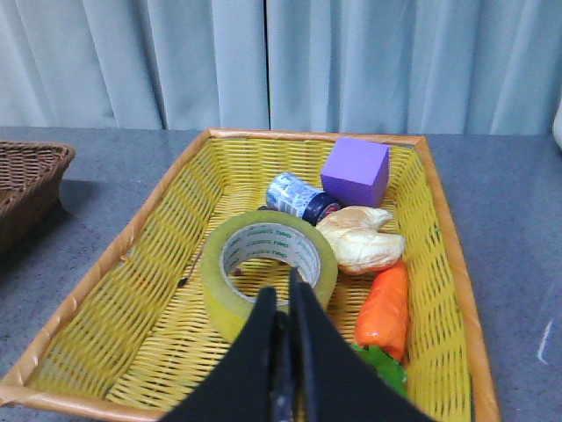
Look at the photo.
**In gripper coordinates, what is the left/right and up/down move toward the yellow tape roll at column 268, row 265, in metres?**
0.015 left / 0.148 down

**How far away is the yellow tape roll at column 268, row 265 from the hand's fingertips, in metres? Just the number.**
0.333

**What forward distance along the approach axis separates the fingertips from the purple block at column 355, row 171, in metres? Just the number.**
0.356

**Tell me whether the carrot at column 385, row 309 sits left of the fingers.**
no

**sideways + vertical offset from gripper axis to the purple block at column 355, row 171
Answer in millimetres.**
79 right / 65 down

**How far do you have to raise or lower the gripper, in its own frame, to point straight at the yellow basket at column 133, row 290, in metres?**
0.133 down

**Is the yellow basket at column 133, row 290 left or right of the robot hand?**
left

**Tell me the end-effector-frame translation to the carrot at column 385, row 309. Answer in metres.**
0.077 right / 0.121 down / 0.182 forward

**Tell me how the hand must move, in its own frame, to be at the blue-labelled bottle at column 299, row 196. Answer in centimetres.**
1.7 right / 9.0 down / 34.7 forward

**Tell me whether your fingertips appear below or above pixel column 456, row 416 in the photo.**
above

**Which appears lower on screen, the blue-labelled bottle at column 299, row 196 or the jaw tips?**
the jaw tips

